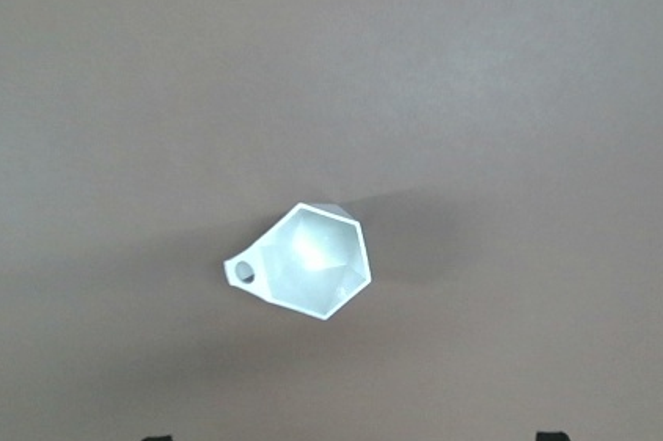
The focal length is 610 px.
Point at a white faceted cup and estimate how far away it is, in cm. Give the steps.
Position in the image: (307, 267)
Edge pixels: (264, 299), (359, 225)
Size in pixels = √((359 − 264)² + (299 − 225)²) = 120 px
True size ≈ 10.2 cm
Depth = focal length × true size / size in pixels = 610 × 10.2 / 120 = 51.9 cm
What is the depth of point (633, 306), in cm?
55.0
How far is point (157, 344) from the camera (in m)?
0.550
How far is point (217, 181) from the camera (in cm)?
52.8
